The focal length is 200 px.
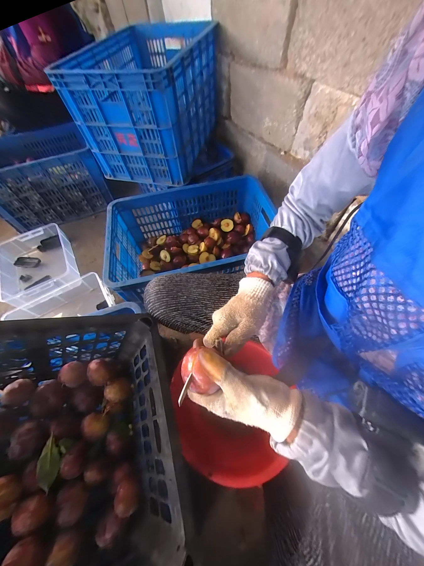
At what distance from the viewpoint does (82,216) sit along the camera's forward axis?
1112 mm

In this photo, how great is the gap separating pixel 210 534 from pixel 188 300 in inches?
23.04

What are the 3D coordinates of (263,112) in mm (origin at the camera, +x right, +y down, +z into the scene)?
(183, -610, 702)

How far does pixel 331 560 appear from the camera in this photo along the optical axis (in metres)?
0.231

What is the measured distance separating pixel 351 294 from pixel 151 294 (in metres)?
0.307

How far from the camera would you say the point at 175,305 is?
362mm

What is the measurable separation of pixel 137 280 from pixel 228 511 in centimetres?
65.5

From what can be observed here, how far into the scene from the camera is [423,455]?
18.0cm

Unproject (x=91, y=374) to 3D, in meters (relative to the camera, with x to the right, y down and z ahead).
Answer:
(-0.264, 0.200, 0.430)

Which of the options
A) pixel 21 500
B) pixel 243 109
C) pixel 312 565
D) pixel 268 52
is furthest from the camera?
pixel 243 109

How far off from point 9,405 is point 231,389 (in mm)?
474

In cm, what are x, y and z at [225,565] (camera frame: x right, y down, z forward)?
(3.1, 63.2, 44.0)

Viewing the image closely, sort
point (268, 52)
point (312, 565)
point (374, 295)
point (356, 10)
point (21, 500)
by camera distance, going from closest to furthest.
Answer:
point (374, 295), point (312, 565), point (21, 500), point (356, 10), point (268, 52)

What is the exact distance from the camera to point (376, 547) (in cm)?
22.8

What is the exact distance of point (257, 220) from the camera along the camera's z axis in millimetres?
785

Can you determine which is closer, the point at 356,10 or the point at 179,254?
the point at 356,10

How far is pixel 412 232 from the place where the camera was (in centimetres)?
13.4

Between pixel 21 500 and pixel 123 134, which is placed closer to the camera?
pixel 21 500

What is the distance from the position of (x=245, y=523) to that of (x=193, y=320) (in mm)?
580

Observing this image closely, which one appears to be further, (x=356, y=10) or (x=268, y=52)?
(x=268, y=52)

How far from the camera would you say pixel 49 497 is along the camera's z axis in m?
0.334

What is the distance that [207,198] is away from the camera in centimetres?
74.9

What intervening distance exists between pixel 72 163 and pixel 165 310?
39.81 inches
